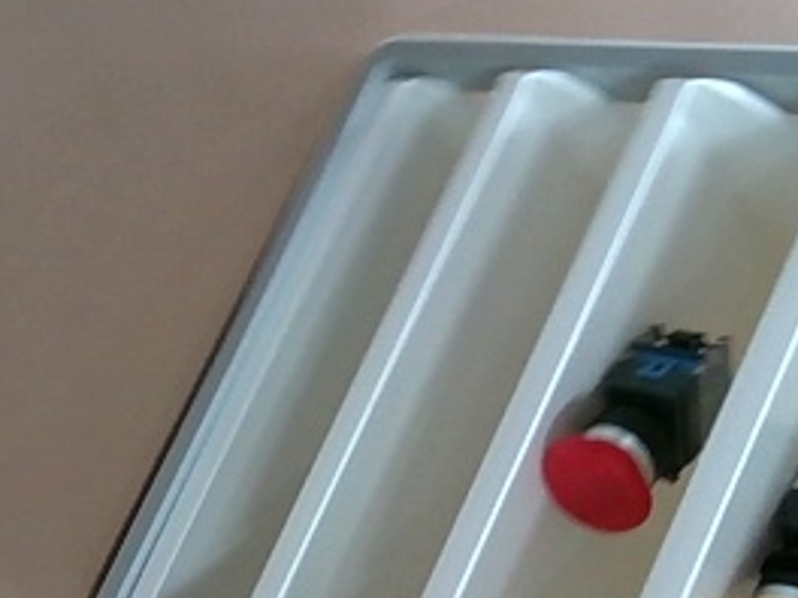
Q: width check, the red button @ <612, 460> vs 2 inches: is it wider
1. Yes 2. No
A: 2
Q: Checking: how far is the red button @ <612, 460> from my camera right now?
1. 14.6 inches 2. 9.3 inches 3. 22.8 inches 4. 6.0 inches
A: 1
